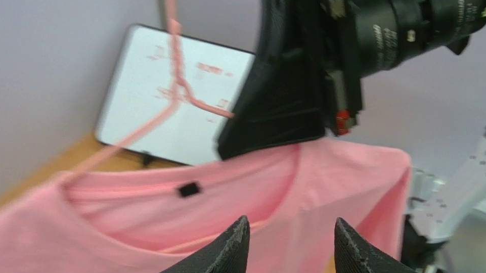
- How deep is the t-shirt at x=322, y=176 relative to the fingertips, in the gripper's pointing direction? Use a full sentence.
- The along-axis distance from the fingertips to the t-shirt at x=322, y=176 works out to 8.4 centimeters.
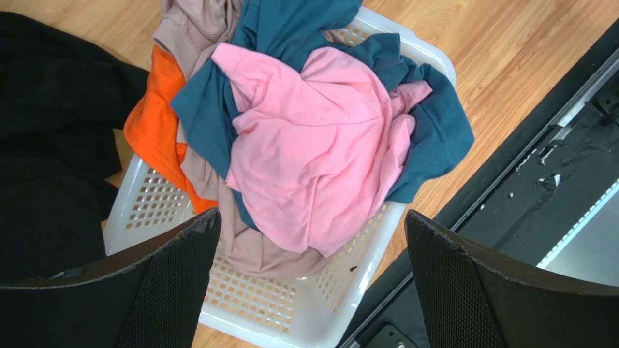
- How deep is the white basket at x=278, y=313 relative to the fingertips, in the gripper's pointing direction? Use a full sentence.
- The along-axis distance from the fingertips to the white basket at x=278, y=313 works out to 2.8 centimeters.
